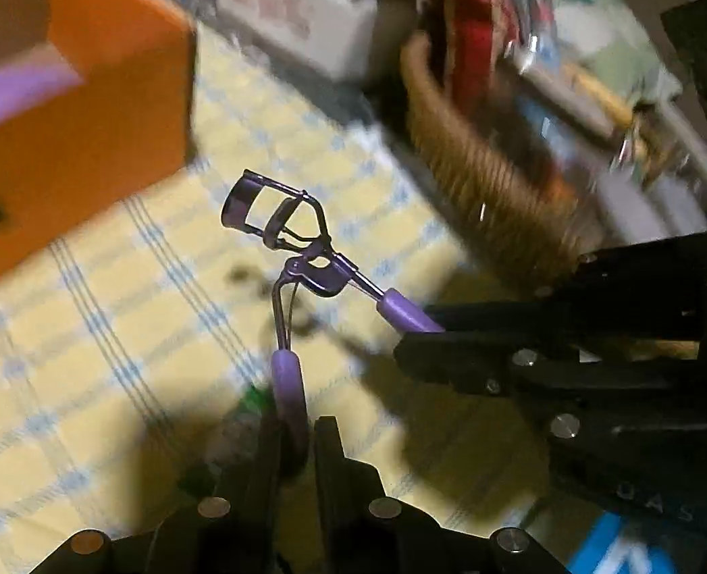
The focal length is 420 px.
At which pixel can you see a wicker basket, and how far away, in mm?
(481, 194), 212 mm

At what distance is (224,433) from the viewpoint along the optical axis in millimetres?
163

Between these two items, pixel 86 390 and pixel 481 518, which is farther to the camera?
pixel 481 518

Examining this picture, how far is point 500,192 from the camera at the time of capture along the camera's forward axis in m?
0.197

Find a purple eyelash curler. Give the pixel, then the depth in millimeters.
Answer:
(299, 261), 143 millimeters

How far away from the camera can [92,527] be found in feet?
0.401

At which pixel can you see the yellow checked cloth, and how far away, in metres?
(36, 383), 0.141 metres

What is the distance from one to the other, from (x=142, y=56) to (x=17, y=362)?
0.147 m

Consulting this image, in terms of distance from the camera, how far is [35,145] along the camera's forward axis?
0.393ft

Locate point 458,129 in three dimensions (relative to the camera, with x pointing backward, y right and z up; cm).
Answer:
(-21.2, 5.9, 8.6)

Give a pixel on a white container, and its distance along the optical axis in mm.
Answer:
(299, 18), 275 mm

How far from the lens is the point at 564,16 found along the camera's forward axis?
29.19 inches

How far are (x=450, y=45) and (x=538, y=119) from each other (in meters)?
0.106

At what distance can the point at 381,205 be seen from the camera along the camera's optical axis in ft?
0.833

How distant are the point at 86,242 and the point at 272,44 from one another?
9.11 inches

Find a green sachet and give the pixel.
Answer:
(252,410)

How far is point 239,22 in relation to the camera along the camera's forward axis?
0.315m

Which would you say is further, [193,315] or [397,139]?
[397,139]

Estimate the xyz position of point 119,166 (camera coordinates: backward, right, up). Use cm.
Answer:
(-17.3, -11.1, 6.1)

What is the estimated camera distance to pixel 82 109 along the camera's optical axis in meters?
0.128

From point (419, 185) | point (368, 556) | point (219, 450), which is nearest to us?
point (368, 556)

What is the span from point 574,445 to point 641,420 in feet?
0.061
